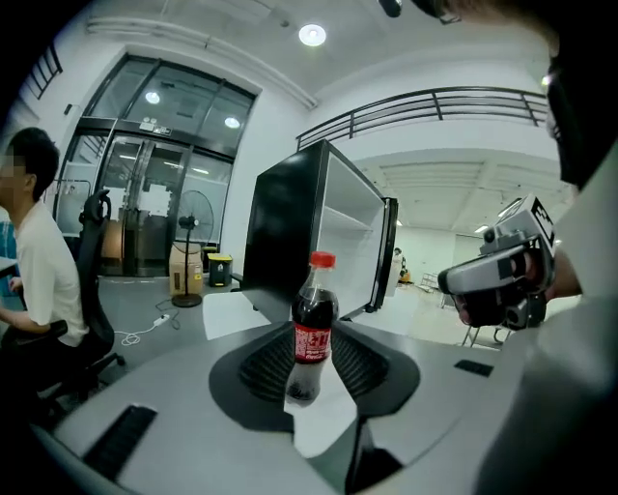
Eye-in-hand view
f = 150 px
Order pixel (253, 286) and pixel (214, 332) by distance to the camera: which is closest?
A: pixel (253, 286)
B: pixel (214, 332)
B: pixel (214, 332)
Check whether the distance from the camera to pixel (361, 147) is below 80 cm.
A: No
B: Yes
A: No
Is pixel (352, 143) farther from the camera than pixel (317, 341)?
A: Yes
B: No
A: Yes
